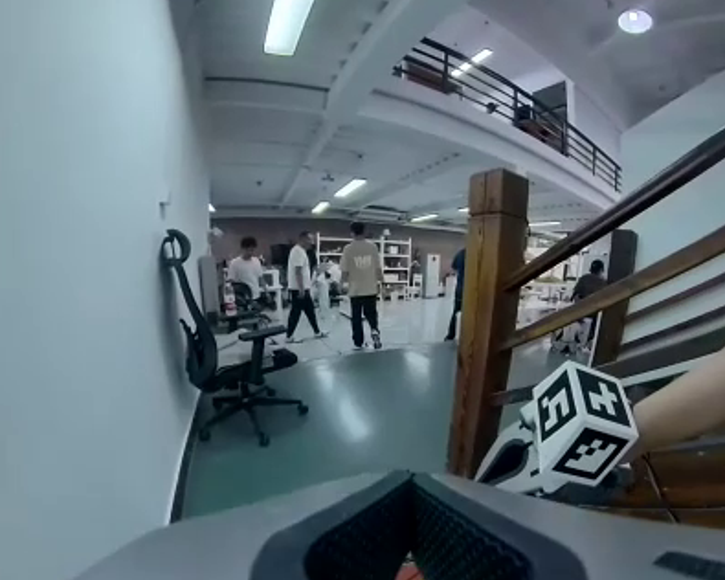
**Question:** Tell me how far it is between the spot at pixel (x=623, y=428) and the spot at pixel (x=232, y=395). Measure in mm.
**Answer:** 1987

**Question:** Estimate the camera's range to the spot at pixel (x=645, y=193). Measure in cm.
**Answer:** 45.2

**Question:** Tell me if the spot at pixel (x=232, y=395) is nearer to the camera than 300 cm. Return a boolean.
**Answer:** true

